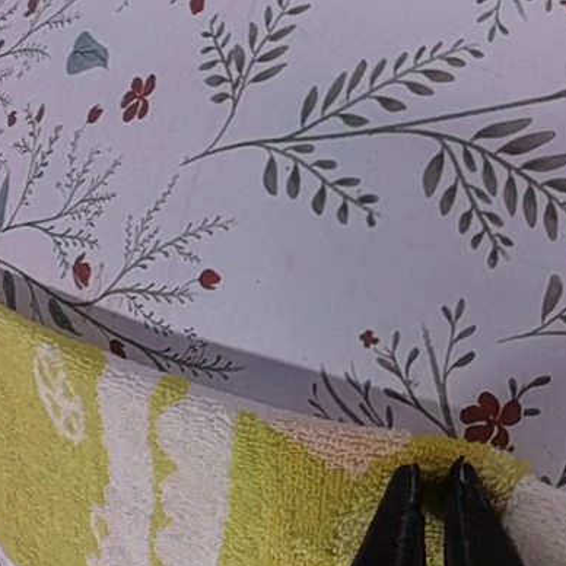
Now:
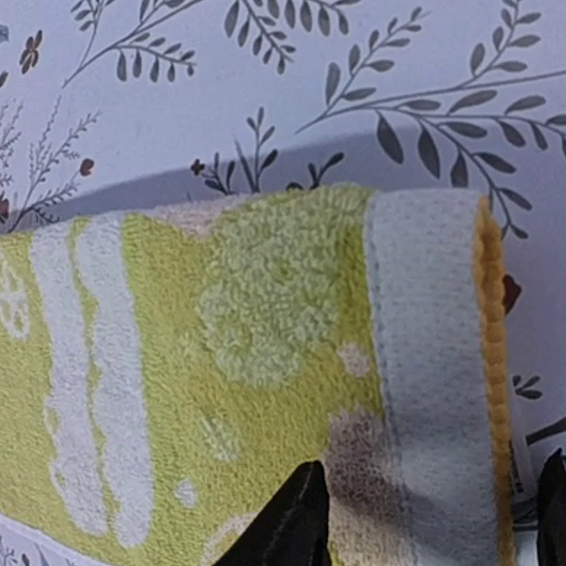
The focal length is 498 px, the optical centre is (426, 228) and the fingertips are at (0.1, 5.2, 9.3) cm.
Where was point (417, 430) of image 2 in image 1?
out of view
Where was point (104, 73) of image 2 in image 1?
[244, 172]
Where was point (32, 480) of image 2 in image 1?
[62, 556]
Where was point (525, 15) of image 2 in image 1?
out of view
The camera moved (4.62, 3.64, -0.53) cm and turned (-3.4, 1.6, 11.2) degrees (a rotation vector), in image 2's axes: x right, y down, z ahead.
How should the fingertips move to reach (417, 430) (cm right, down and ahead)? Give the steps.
Match in image 1: out of view, so can't triangulate
Estimated depth: about 8.6 cm
Right of the camera: about -0.2 cm
Down from the camera: about 3.7 cm
From the fingertips = (right, down, depth) - fingertips = (-0.2, 3.7, 8.6) - (0.1, 5.2, 9.3) = (-0.3, -1.5, -0.7) cm
Would closing now pinch that exact spot? maybe
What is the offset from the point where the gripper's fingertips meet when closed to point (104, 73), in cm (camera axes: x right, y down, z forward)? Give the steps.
Match in image 1: (244, 172)
Lens distortion: too large to triangulate
Estimated depth: about 12.8 cm
Right of the camera: about -10.1 cm
Down from the camera: about -4.8 cm
From the fingertips = (right, down, depth) - fingertips = (-10.1, -4.8, 12.8) - (0.1, 5.2, 9.3) = (-10.2, -10.0, 3.5) cm
Would closing now pinch that exact spot? no
